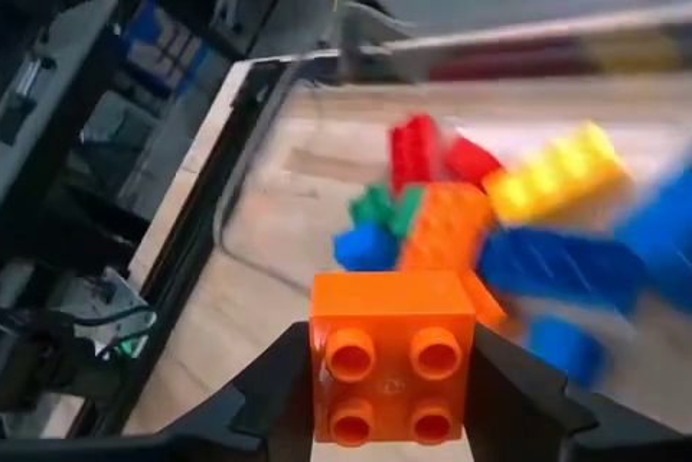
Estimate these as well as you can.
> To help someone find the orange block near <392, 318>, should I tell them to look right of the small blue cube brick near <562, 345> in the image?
no
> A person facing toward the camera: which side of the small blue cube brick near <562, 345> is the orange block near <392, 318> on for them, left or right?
right
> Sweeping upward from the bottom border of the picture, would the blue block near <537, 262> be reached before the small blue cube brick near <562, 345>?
no
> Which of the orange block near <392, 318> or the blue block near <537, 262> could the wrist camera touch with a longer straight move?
the blue block
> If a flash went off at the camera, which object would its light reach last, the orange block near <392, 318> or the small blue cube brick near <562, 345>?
the small blue cube brick
